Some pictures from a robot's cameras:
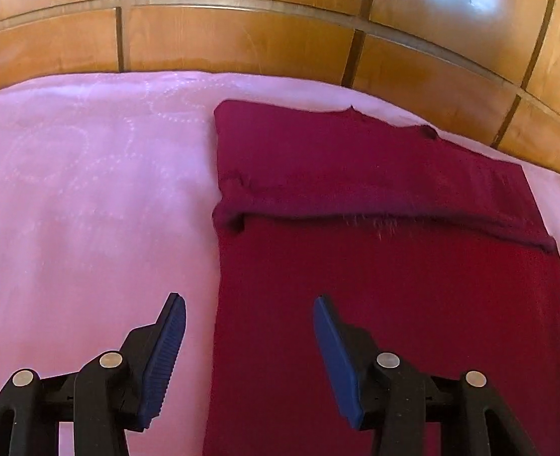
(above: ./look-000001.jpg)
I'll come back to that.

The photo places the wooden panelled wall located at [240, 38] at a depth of 17.0 in.
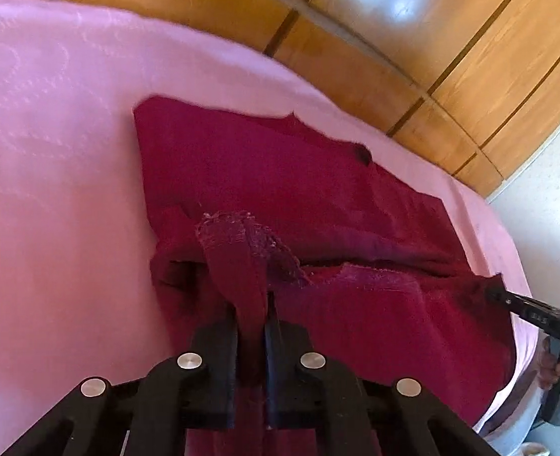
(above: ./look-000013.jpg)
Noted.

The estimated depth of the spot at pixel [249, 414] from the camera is 4.0 in.
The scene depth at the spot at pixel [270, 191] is 9.9 in.
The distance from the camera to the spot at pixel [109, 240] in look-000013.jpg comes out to 6.6 in.
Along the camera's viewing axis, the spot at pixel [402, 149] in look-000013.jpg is 25.9 in out.
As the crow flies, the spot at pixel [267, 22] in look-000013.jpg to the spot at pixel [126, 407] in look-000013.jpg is 21.8 in.
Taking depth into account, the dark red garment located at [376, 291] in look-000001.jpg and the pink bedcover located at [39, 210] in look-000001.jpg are 11.7 in apart.
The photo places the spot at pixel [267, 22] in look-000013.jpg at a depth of 17.6 in.
